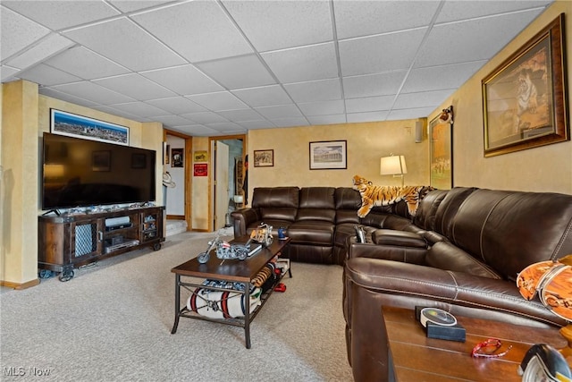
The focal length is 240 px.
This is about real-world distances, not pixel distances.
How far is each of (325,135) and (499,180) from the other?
9.30ft

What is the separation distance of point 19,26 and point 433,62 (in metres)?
3.28

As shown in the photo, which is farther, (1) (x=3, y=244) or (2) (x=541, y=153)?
(1) (x=3, y=244)

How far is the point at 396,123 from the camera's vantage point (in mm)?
4191

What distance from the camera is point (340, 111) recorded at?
12.1ft

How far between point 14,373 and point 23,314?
879mm

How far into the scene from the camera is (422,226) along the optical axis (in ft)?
8.50

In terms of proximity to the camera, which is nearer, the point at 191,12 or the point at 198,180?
the point at 191,12

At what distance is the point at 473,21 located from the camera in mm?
1669

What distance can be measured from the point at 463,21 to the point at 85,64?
3144 millimetres

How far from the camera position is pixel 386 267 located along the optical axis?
1.12 meters

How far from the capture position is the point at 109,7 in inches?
60.4

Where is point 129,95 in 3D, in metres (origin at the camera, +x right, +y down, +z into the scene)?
(-1.96, -1.19, 3.04)

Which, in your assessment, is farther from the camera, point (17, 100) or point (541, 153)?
point (17, 100)

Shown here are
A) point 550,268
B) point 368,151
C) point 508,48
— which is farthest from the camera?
point 368,151

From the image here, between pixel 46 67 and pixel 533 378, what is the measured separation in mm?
3710

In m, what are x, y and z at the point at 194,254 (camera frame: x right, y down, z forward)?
(-1.41, 0.98, 3.74)

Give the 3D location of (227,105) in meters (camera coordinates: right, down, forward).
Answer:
(-0.81, -1.19, 3.38)

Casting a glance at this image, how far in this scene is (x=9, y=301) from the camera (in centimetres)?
224

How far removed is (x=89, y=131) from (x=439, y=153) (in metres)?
5.09

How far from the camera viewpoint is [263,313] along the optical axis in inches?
79.8

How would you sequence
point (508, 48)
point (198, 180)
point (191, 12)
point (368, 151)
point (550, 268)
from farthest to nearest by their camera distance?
point (198, 180) → point (368, 151) → point (508, 48) → point (191, 12) → point (550, 268)

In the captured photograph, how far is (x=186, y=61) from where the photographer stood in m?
2.19
